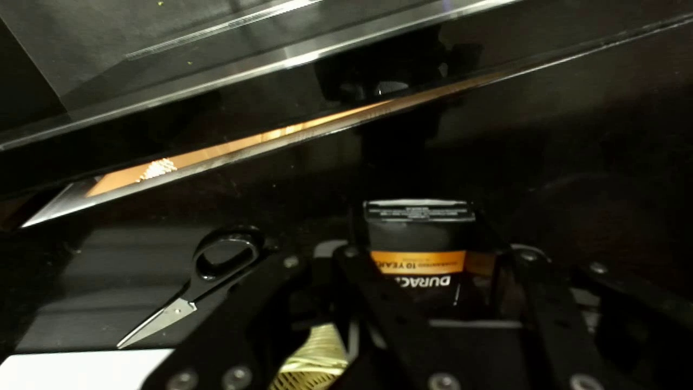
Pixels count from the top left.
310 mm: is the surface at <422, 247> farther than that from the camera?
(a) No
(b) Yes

a

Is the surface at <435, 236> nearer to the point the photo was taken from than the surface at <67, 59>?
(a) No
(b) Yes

b

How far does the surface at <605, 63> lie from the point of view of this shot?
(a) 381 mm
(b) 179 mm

b

